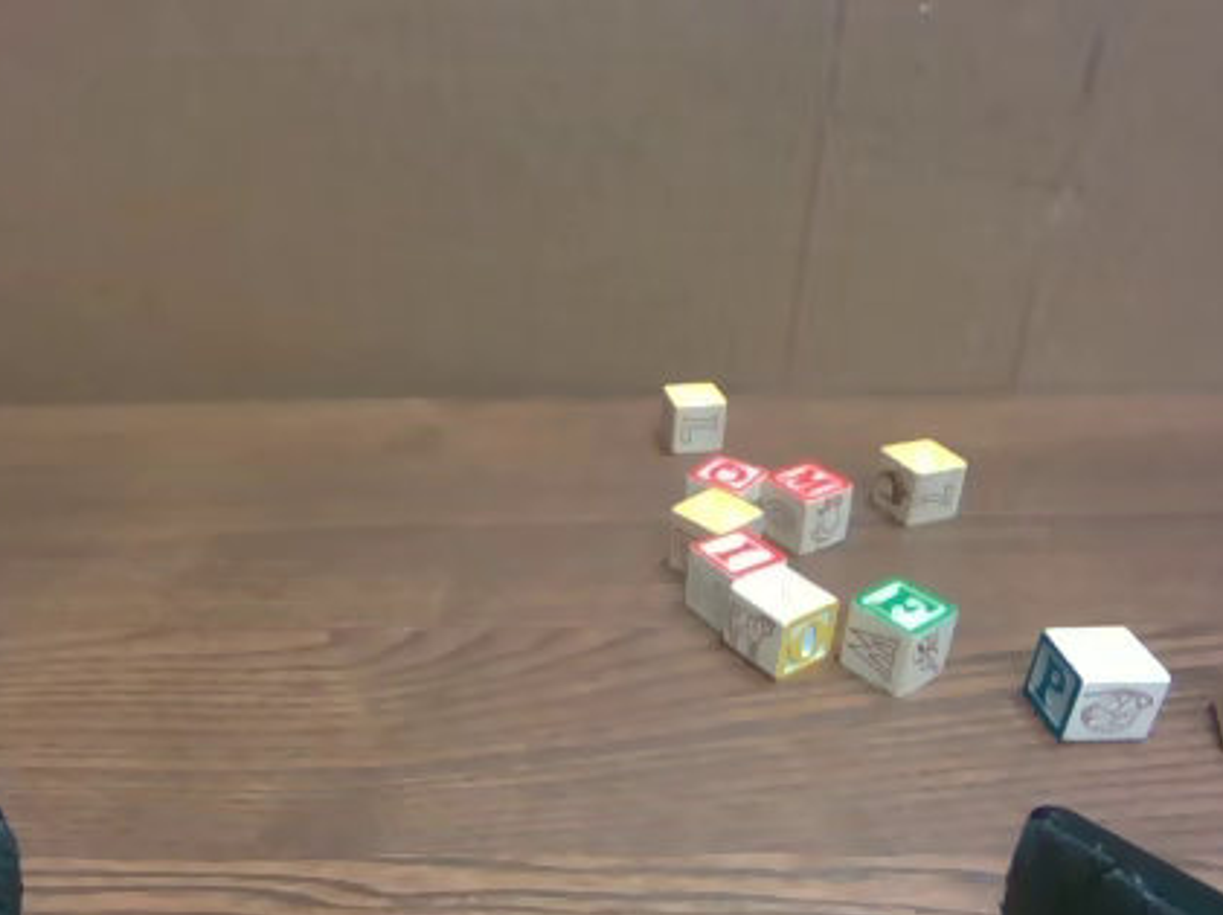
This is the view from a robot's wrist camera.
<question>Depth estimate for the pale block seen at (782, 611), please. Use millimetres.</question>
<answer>around 358 mm</answer>
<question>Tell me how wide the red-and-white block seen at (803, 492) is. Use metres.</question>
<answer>around 0.040 m</answer>
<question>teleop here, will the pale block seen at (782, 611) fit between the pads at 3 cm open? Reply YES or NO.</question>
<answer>NO</answer>
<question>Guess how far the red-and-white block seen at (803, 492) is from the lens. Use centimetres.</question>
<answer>around 43.5 cm</answer>
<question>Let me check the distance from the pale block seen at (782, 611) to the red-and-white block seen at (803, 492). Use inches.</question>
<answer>around 3.8 in</answer>
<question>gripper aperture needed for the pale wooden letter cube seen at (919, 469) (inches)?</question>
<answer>around 1.6 in</answer>
